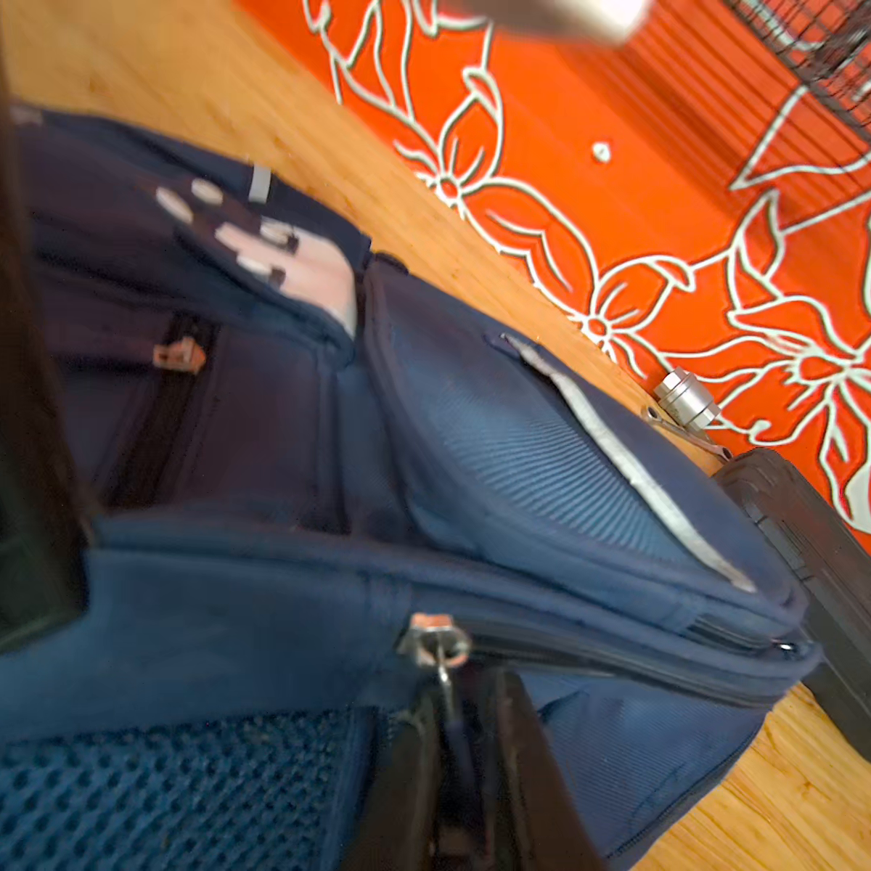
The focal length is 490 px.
**How much approach distance remains between the fingertips and the black ribbed hard case at (859,625)?
a) 402 millimeters b) 1474 millimeters c) 210 millimeters d) 770 millimeters**
c)

**Align with the black ribbed hard case at (859,625): left or right?
a) left b) right**
b)

